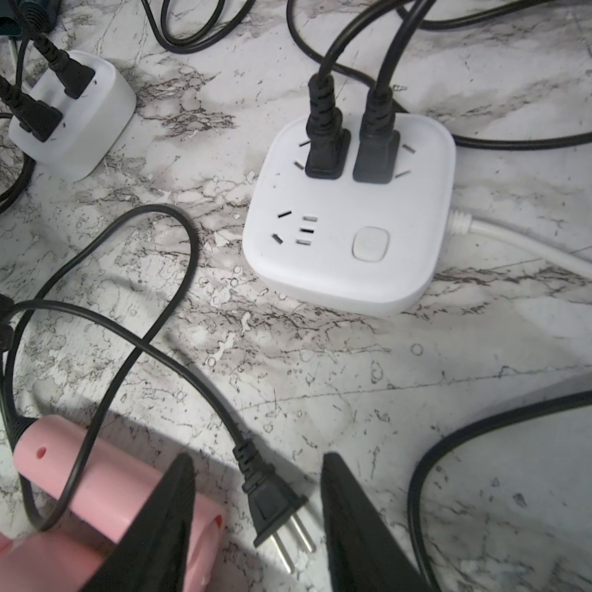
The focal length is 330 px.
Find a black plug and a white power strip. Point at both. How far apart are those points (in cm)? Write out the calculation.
Black plug: pixel (374, 169), depth ≈ 16.0 cm
White power strip: pixel (344, 241), depth ≈ 16.2 cm
Gap across the image ≈ 3.5 cm
Depth gap = 16.2 - 16.0 = 0.2 cm
Total distance = √(gap across the image² + depth gap²) = √(3.5² + 0.2²) = 3.5 cm
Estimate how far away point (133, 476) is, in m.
0.17
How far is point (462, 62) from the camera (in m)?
0.20
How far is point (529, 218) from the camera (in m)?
0.17
